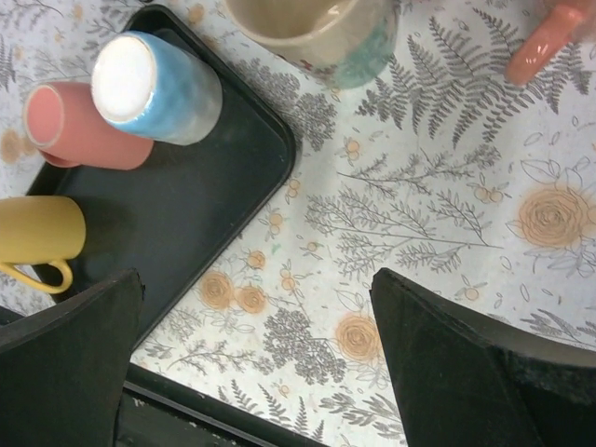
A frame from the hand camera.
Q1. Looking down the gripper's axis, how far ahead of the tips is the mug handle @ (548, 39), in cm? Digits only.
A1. 13.0

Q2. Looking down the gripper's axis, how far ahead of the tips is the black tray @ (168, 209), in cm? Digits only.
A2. 20.8

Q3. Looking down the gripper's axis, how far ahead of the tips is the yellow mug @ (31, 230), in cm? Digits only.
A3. 19.0

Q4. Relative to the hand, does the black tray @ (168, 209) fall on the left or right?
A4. left

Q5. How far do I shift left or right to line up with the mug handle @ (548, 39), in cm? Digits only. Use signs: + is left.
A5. -15.5

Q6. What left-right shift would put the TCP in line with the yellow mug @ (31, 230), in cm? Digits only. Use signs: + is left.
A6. +24.2

